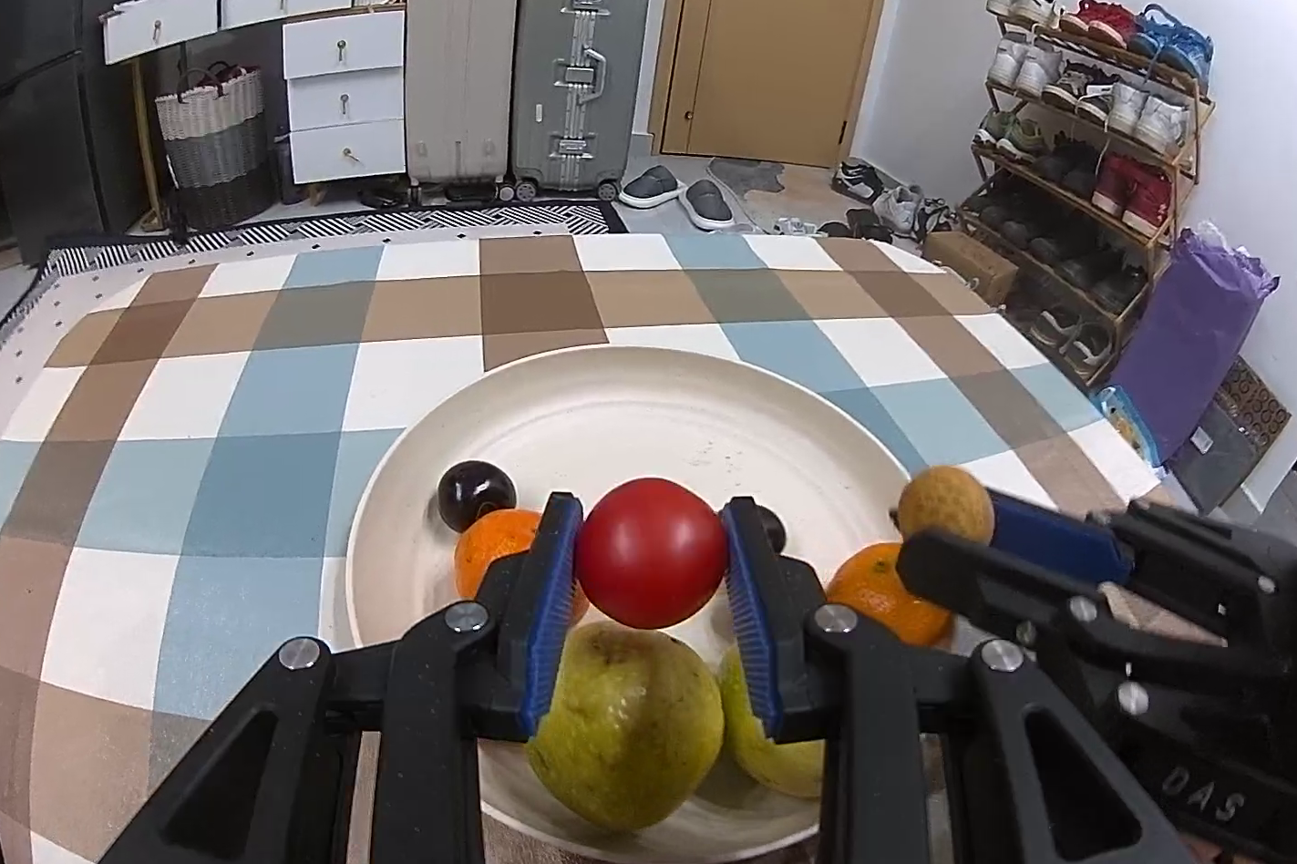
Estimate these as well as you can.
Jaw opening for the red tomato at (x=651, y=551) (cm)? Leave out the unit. 3.0
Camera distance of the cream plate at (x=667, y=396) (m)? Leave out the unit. 0.241
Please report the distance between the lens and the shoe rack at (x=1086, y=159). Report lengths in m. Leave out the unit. 1.074
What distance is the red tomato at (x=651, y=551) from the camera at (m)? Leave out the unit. 0.103
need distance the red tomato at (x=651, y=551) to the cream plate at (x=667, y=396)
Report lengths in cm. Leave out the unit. 14.1
